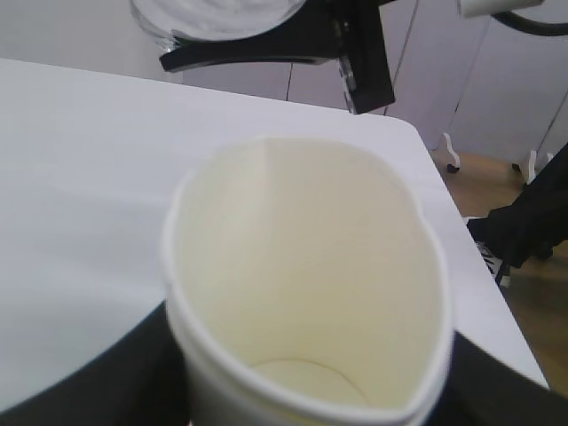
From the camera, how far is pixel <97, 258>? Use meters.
Close to 0.263 meters.

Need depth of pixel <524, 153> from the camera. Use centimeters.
Somewhere near 211.0 centimeters.

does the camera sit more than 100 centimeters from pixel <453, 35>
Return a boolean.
true

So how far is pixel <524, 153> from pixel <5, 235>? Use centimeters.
227.7 centimeters

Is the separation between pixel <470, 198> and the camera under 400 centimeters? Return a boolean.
true

